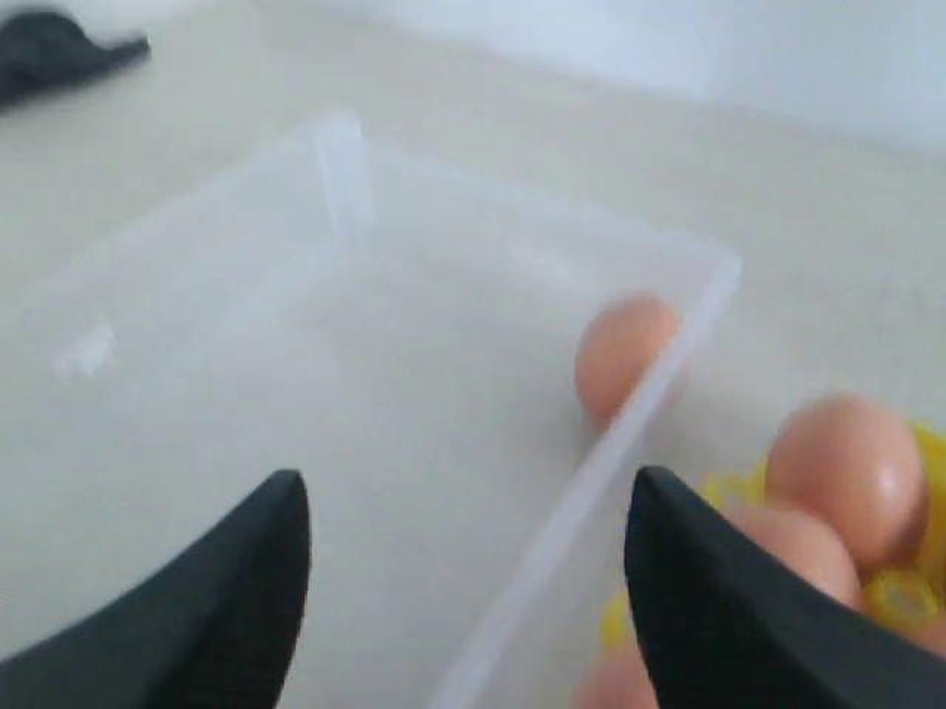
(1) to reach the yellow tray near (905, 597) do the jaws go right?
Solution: yes
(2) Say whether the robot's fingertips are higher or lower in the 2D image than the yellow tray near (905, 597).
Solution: higher
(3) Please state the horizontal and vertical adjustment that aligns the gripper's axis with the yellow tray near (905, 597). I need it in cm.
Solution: 11.4 centimetres right, then 6.1 centimetres down
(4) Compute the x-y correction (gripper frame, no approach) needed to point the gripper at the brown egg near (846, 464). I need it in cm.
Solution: 10.5 centimetres right, then 3.5 centimetres down
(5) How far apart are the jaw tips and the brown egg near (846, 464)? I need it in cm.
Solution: 13.3 centimetres
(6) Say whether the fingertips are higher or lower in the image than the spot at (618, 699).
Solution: higher
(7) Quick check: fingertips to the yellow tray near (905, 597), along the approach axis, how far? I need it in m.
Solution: 0.051 metres
